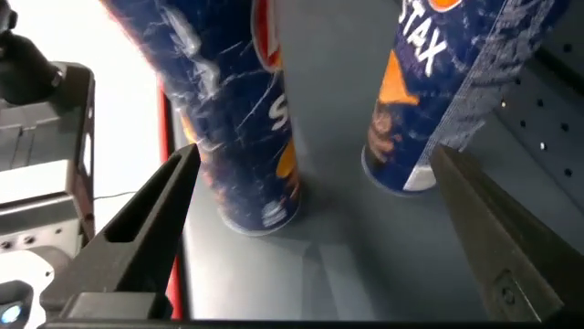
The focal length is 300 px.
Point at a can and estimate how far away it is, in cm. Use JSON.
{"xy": [467, 40], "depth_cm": 11.6}
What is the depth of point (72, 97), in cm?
46.2
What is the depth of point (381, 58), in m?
0.32
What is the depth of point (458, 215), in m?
0.10
